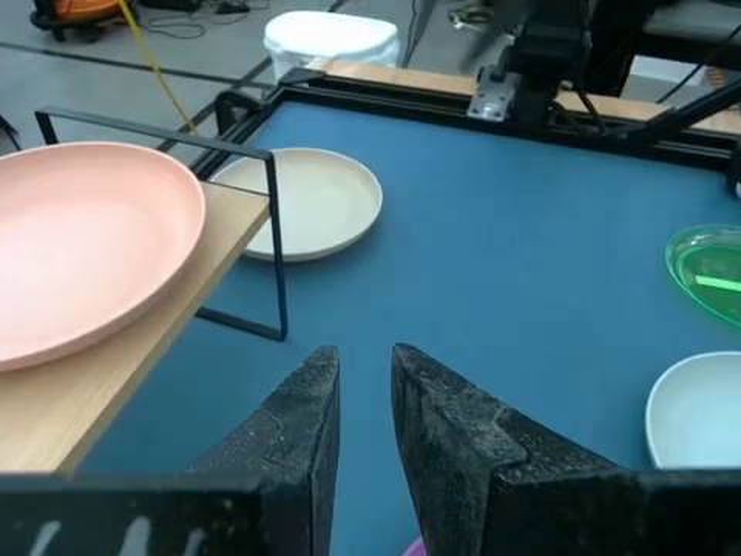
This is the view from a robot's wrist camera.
Only counting the approach direction, the pink plate at pixel (x=28, y=255) is forward of the fingertip plane by 20.6 centimetres.
The sideways correction needed to align the end effector with the pink plate at pixel (x=28, y=255) is 19.9 centimetres left.
